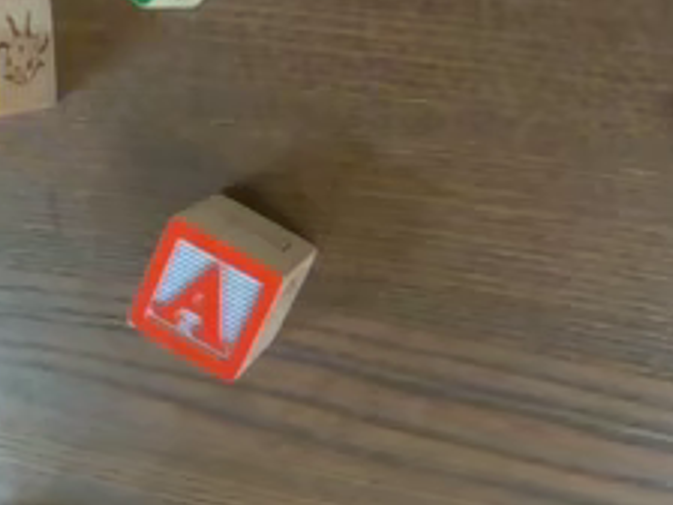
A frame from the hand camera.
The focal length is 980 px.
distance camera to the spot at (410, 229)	24.0 cm
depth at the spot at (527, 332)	23.9 cm
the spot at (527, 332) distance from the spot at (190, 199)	9.1 cm
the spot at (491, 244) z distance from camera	23.7 cm
